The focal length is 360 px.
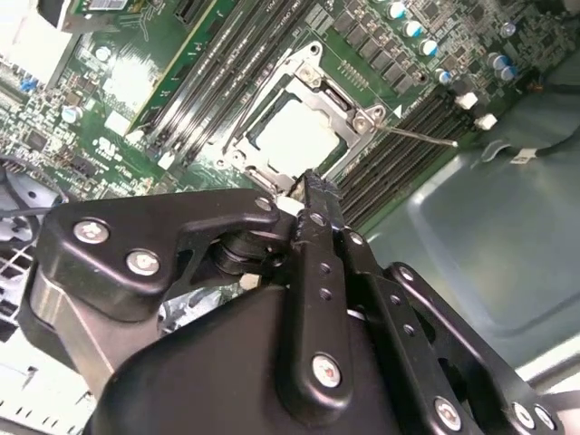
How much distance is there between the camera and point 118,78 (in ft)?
0.71

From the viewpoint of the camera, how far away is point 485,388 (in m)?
0.09

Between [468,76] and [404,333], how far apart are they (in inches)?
7.68

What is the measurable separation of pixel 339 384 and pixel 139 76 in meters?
0.22

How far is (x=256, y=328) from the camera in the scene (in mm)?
73

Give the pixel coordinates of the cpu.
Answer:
(292,140)

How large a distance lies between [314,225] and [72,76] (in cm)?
18.9

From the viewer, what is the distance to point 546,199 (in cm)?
17.8

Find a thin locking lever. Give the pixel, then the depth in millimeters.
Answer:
(421, 136), 234 millimeters

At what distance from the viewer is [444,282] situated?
0.20 meters

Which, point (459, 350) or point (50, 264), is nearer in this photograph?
point (50, 264)

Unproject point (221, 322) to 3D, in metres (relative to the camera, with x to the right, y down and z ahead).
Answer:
(-0.013, 0.021, 0.070)

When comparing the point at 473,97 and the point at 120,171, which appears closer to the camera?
the point at 473,97

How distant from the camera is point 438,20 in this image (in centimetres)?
20.3

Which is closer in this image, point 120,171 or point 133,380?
point 133,380

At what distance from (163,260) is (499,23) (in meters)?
0.23

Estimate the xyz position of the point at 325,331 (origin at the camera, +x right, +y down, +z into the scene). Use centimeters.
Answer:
(0.7, 2.3, 7.1)

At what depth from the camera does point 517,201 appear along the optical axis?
0.19m

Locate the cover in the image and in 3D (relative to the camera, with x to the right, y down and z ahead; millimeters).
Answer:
(337, 99), at (30, -72, 221)

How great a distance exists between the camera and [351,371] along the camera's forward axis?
2.56 inches
